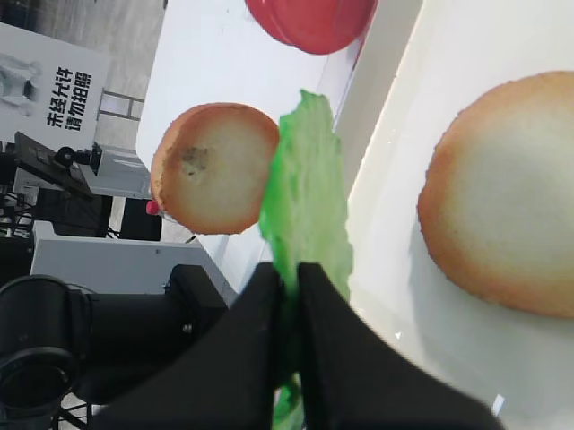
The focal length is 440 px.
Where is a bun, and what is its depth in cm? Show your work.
Position in the image: (497, 196)
Edges: (495, 88), (495, 302)
Apparent span = 302 - 88 = 214 px
True span: about 8.8 cm
Depth = focal length * true span / apparent span = 440 * 8.8 / 214 = 18.1 cm
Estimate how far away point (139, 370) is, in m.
0.392
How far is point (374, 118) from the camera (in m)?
0.267
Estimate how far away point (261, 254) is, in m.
0.361
